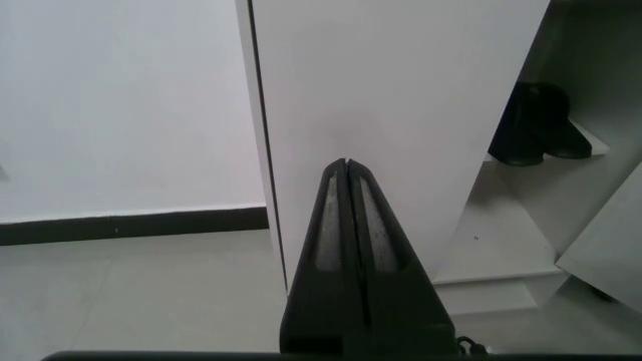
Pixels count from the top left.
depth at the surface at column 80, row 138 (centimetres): 66.7
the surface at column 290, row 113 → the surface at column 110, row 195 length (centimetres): 64.6
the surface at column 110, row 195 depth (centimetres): 76.6
